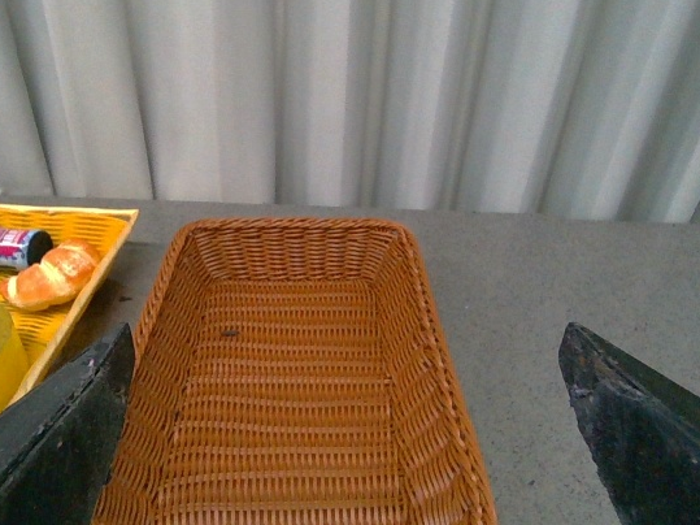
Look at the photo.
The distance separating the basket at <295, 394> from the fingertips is 34.1 centimetres.
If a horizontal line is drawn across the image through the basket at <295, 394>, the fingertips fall above it.
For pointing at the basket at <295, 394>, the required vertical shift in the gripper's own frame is down.
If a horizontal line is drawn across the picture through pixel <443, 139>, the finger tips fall below it.
